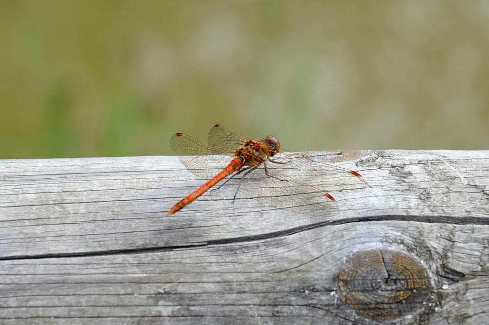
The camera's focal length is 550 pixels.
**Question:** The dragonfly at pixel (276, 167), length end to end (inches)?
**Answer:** 2.1

